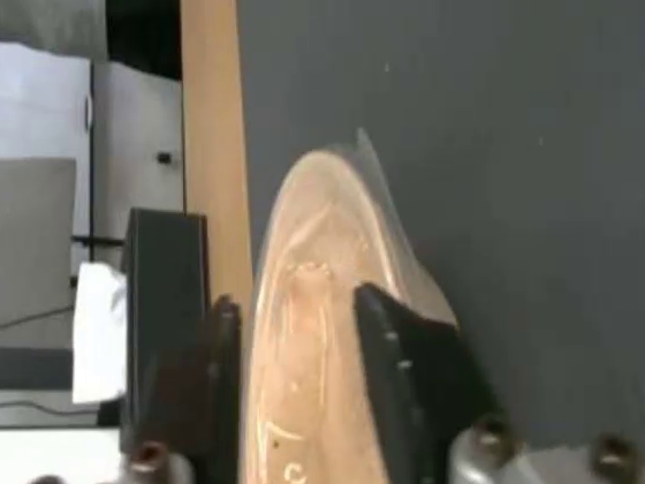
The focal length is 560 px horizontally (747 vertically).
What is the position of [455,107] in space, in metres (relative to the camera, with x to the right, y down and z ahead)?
(0.057, -0.044, 0.258)

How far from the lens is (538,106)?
216mm

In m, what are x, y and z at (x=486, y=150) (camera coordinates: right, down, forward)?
(0.065, -0.027, 0.238)

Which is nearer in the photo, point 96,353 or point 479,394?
point 479,394

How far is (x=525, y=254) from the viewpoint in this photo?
21.7 centimetres

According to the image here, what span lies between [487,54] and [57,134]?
2.816 meters

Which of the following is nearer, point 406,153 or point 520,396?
point 520,396

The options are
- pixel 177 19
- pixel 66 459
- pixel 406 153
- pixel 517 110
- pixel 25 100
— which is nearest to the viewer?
pixel 517 110

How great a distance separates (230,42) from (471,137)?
430 millimetres

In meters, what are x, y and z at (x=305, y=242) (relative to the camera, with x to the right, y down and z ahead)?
(-0.007, 0.001, 0.241)

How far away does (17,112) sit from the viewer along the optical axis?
260.3 cm

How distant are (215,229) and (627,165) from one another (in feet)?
1.664

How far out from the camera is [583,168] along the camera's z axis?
197 millimetres

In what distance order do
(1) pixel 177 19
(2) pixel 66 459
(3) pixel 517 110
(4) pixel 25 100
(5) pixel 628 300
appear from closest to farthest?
(5) pixel 628 300, (3) pixel 517 110, (2) pixel 66 459, (1) pixel 177 19, (4) pixel 25 100

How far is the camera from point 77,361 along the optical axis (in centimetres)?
62.1

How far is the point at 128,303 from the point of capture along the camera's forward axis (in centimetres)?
61.7

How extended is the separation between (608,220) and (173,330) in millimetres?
485

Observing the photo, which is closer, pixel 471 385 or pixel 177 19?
pixel 471 385

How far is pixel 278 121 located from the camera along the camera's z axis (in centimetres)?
46.4

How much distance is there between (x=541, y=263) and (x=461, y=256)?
0.140ft

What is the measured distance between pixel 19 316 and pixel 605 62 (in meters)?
1.850

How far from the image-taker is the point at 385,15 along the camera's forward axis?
31.6 cm

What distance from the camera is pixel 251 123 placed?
0.528 metres
